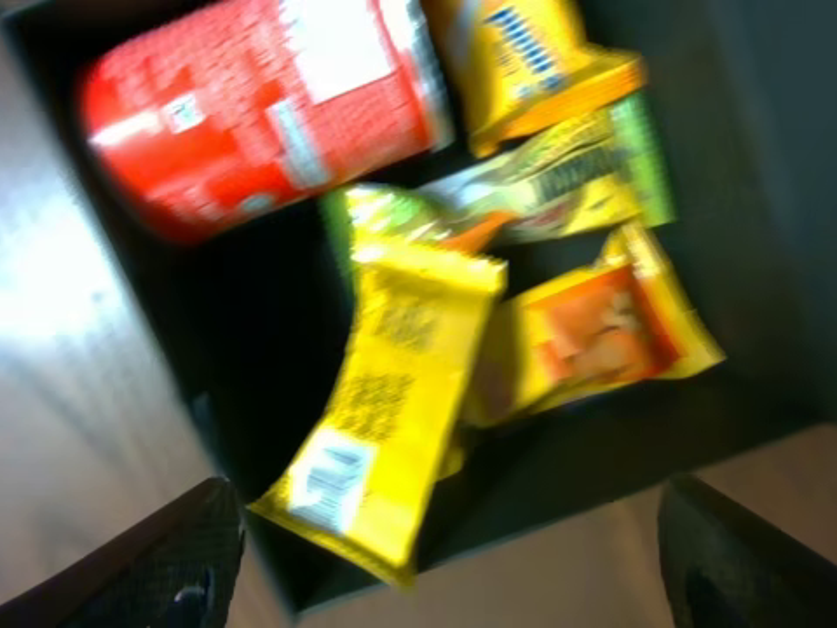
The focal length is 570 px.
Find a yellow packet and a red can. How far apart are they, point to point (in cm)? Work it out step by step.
Yellow packet: pixel (347, 498), depth ~ 17.0 cm
Red can: pixel (274, 96), depth ~ 16.1 cm
Difference in the image plane ~ 11.9 cm
Depth difference = 17.0 - 16.1 = 0.9 cm
Straight-line distance = sqrt(difference in the image plane**2 + depth difference**2) = sqrt(11.9**2 + 0.9**2) = 11.9 cm
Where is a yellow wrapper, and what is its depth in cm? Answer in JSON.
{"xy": [604, 330], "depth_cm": 21.2}
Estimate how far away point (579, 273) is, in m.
0.215
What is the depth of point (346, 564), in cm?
18.9
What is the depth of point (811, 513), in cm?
26.2
